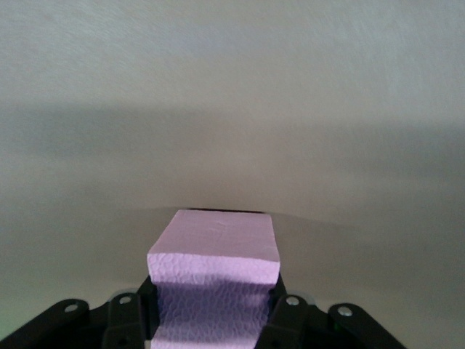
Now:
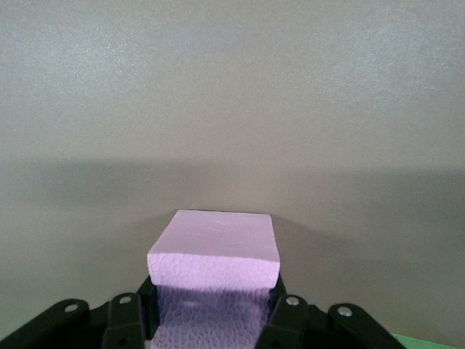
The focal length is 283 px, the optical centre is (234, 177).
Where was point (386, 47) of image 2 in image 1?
[390, 111]
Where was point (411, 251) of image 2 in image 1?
[395, 289]
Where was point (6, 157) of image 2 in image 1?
[14, 194]
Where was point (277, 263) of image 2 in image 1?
moved
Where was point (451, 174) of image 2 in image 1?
[438, 227]
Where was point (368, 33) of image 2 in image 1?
[373, 96]
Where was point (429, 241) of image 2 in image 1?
[411, 282]
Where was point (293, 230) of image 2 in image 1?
[290, 268]
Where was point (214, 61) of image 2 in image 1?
[220, 115]
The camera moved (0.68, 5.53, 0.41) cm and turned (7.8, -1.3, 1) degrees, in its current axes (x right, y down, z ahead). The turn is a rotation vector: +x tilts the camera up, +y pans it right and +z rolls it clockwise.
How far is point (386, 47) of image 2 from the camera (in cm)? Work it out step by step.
Same point in image 1: (390, 111)
Lens distortion: small
Corrected for the turn = (390, 111) rotated by (-7.8, 1.3, -1) degrees = (394, 147)
Disparity in y = 147 - 47 = 100 px
Pixels from centre = 147 - 177 = -30 px
Depth = (focal length * move down - pixels from centre * move ahead) / disparity = (283 * 5.53 - (-30) * 0.41) / 100 = (1564.99 - (-12.3)) / 100 = 1577.29 / 100 = 15.8 cm
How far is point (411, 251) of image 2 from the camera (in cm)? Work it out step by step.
Same point in image 1: (395, 289)
Lens distortion: small
Corrected for the turn = (395, 289) rotated by (-7.8, 1.3, -1) degrees = (417, 335)
Disparity in y = 335 - 251 = 84 px
Pixels from centre = 335 - 177 = 158 px
Depth = (focal length * move down - pixels from centre * move ahead) / disparity = (283 * 5.53 - 158 * 0.41) / 84 = (1564.99 - 64.78) / 84 = 1500.21 / 84 = 17.9 cm
